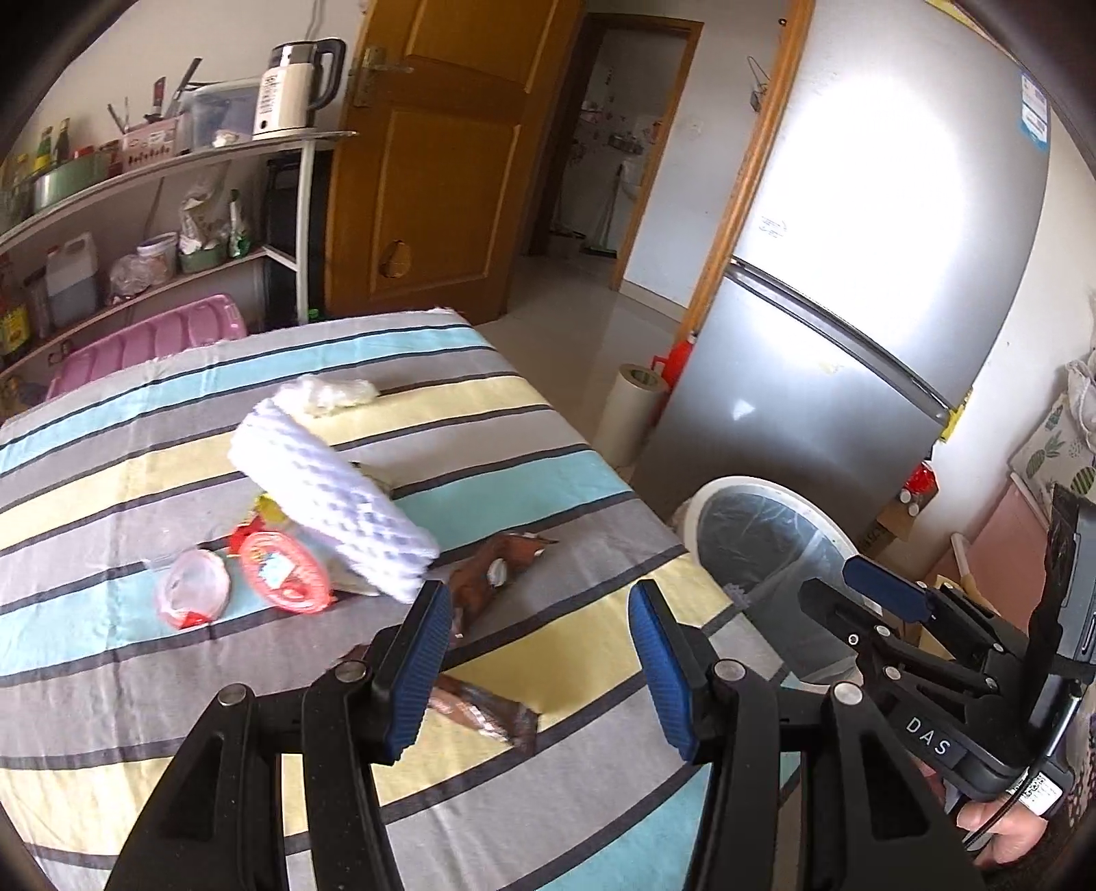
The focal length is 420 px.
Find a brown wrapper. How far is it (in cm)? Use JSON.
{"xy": [473, 589], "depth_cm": 18.6}
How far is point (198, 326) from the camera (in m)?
0.644
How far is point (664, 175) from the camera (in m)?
1.871
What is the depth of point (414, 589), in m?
0.168
